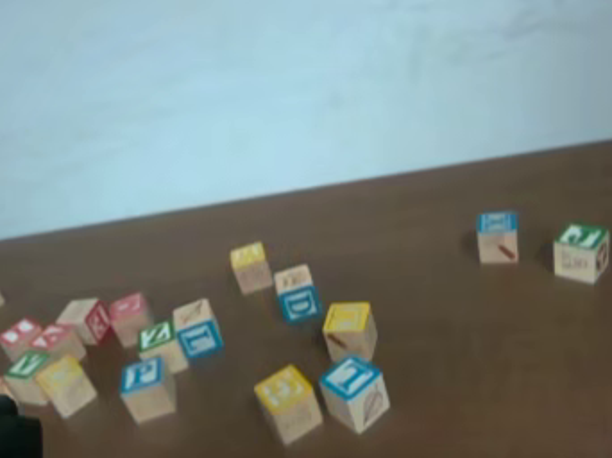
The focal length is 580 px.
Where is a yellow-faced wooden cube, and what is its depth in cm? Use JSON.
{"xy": [285, 394], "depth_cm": 37.4}
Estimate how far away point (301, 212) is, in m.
0.648
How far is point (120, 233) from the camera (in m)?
0.719
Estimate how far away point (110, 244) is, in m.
0.701
